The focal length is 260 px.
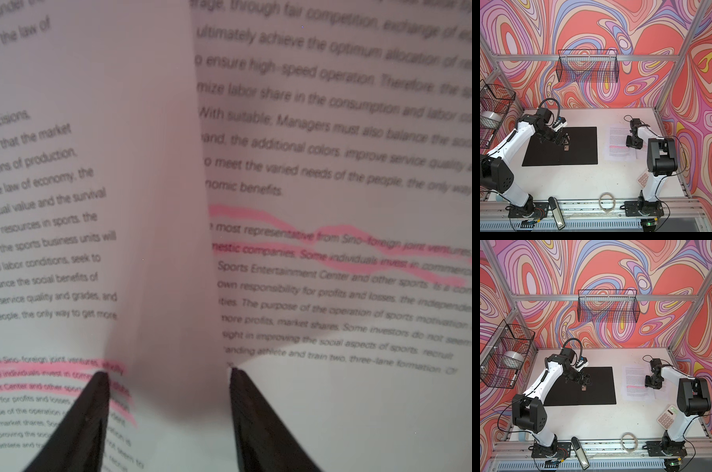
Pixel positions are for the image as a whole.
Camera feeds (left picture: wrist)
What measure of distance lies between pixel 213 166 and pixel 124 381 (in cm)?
8.9

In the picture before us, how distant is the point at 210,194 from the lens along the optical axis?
0.09m

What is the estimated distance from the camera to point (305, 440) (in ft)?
0.41

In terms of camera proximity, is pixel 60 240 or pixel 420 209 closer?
pixel 60 240

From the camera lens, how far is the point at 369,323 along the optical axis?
111 mm

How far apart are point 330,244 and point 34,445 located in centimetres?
14.8

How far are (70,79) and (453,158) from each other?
0.12 metres

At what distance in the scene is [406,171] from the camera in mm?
98

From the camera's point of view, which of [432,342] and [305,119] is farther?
[432,342]

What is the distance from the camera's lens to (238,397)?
8.4cm

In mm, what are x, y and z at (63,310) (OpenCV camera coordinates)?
(-65, 27, 88)

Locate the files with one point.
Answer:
(161, 245)

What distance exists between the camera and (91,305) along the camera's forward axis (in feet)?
0.29

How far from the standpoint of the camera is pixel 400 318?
0.367ft

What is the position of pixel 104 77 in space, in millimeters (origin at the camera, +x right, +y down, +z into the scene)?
(-37, -42, 68)

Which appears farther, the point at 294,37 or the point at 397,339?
the point at 397,339

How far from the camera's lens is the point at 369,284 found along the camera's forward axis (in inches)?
4.14
